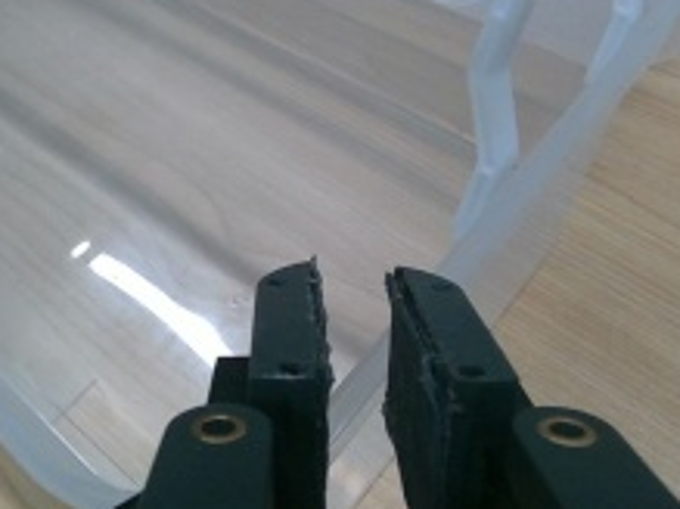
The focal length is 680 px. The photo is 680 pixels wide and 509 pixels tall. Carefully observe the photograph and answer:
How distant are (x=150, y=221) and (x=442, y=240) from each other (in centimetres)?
11.1

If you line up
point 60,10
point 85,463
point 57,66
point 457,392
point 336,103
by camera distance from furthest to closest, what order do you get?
point 60,10 → point 57,66 → point 336,103 → point 85,463 → point 457,392

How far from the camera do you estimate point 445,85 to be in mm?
291

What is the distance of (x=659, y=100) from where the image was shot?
0.917 ft

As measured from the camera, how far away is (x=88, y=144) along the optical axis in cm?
28.2

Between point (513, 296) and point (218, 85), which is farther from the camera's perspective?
point (218, 85)

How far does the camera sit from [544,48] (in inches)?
11.85

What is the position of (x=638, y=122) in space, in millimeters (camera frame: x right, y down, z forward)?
(116, -52, 274)

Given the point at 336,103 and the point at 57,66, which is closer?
the point at 336,103

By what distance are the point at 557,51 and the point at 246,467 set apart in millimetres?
277

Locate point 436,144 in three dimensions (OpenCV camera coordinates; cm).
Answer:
(3.8, -4.3, 27.2)

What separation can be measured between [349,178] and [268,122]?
1.83 inches

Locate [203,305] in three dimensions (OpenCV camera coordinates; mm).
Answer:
(-48, 18, 235)

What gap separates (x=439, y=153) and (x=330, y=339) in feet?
0.30

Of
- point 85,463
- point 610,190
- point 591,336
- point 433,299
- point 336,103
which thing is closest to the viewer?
point 433,299

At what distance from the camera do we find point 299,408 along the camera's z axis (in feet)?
0.26

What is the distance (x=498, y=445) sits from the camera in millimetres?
78

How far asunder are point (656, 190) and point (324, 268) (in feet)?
0.41

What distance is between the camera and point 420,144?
0.27m

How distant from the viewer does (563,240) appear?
24.5cm

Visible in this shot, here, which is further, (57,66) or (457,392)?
(57,66)

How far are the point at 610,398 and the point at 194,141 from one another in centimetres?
18.4

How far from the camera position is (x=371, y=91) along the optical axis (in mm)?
290
